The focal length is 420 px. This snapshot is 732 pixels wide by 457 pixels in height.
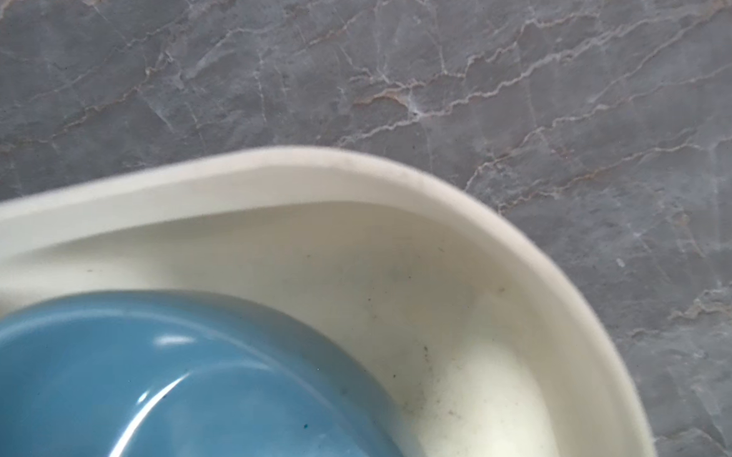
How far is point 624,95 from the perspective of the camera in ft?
0.38

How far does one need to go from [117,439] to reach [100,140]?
3.76 inches

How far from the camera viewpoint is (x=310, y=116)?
144mm

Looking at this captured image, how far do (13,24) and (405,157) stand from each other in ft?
0.48

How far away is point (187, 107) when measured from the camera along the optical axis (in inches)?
6.16

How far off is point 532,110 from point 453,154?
1.07 inches

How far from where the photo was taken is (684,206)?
0.364 feet

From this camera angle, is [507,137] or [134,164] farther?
[134,164]

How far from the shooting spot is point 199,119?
0.15 metres

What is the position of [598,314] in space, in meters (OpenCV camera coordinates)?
(0.072, 0.025, 0.117)

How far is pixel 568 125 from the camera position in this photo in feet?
0.40

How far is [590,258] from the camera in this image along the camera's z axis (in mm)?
118

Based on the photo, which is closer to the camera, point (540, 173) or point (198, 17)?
point (540, 173)

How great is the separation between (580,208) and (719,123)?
0.151 feet

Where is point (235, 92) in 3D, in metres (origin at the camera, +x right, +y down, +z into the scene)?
(-0.041, -0.042, 0.151)

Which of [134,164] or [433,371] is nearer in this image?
[433,371]

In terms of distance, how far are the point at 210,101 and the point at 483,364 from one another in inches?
4.75

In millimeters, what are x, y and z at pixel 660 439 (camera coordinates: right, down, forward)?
(90, 61, 111)

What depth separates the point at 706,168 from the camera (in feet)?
0.36

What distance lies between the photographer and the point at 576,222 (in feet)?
0.39

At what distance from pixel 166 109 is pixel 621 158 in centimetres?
14.9
